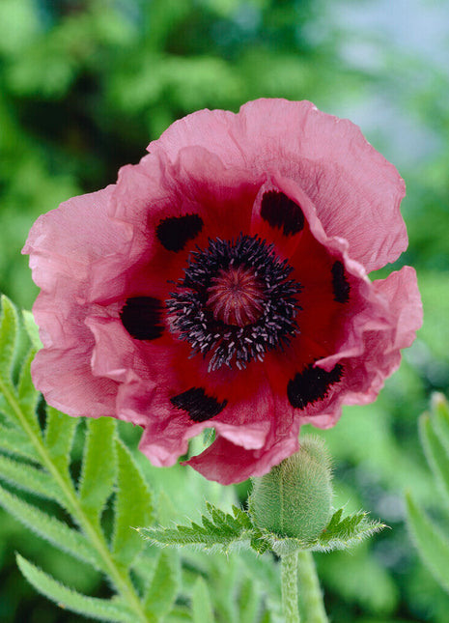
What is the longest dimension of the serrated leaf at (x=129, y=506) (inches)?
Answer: It comes to about 1.6 in.
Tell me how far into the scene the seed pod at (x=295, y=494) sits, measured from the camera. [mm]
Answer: That's 313 mm.
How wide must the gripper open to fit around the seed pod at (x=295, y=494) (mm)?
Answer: About 24 mm, judging by the image.
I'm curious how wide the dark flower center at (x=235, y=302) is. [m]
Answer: Maybe 0.041 m.
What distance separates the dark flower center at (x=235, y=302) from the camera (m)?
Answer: Its depth is about 0.358 m.
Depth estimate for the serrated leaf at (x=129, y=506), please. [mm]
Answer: Maybe 364 mm.
